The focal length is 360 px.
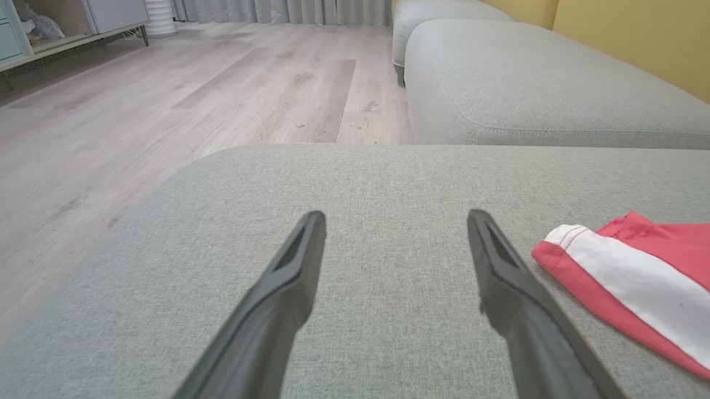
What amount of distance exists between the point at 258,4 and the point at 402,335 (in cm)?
379.4

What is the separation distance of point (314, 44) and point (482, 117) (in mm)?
2309

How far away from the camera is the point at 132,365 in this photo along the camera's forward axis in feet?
0.682

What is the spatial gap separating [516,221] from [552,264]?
0.063 m

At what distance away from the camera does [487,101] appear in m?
0.616

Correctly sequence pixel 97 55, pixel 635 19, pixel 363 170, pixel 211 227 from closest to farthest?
pixel 211 227 < pixel 363 170 < pixel 635 19 < pixel 97 55

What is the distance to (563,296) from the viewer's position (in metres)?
0.212

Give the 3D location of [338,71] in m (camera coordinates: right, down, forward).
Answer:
(-0.089, -0.736, 2.049)

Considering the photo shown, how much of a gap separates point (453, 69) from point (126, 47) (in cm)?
264.7

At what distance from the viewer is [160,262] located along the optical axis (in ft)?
0.913

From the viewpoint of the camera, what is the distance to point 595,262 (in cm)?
20.1

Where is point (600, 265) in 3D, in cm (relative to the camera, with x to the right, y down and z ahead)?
(14.8, 4.0, 19.9)

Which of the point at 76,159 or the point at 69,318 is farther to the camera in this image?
the point at 76,159

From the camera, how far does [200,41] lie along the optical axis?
8.982 feet

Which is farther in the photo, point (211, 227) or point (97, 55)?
point (97, 55)

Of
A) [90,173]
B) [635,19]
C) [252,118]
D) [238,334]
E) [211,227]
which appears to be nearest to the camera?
[238,334]

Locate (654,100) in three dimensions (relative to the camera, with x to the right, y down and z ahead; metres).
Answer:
(0.552, -0.184, 0.585)

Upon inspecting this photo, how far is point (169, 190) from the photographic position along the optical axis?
37.5 cm

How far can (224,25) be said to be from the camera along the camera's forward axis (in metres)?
3.292

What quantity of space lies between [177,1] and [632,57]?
12.258ft

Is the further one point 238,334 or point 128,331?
point 128,331

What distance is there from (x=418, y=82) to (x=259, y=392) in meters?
1.044

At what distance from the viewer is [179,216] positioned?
1.072 ft
